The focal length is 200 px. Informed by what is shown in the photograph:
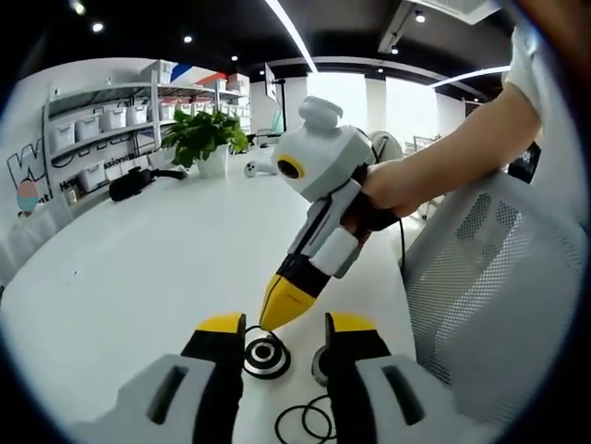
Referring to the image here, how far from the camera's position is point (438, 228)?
0.215m

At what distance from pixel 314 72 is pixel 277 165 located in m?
5.830

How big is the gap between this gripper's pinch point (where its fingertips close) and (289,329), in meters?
0.080

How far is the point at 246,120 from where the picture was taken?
4.139m

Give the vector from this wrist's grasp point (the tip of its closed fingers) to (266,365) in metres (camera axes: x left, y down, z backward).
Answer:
(0.024, 0.056, -0.012)

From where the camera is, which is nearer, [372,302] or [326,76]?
[372,302]

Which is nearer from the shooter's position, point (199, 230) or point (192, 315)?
point (192, 315)

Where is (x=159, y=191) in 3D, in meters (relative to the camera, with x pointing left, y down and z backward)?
(0.523, -0.129, -0.634)

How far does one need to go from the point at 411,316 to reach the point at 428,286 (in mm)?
47

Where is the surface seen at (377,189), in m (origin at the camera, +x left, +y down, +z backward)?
(-0.074, -0.031, -0.157)

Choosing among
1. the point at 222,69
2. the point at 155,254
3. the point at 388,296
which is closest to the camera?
the point at 388,296

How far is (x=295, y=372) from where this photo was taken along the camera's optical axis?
0.447 ft

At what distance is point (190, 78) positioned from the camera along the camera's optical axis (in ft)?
8.730

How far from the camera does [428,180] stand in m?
0.149

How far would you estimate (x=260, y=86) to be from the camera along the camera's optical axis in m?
4.716

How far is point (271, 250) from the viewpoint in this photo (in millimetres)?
302

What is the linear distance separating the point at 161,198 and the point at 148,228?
24.6 centimetres

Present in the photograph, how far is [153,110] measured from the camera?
1.601m

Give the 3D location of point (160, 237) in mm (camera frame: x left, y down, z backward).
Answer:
(274, 26, -339)

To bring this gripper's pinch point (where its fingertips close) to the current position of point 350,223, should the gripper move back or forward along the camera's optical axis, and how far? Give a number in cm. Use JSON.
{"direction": "forward", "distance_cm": 2.6}

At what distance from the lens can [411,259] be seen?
0.807ft

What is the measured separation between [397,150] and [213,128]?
2.469 feet

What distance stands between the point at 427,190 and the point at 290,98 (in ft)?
19.367

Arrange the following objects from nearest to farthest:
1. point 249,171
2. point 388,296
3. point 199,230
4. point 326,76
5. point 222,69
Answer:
point 388,296 → point 199,230 → point 249,171 → point 222,69 → point 326,76

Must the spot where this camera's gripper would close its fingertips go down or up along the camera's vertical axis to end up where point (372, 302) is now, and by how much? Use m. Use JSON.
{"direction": "down", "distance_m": 0.033}

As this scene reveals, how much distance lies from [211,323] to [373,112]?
5936 millimetres

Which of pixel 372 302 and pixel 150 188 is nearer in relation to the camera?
pixel 372 302
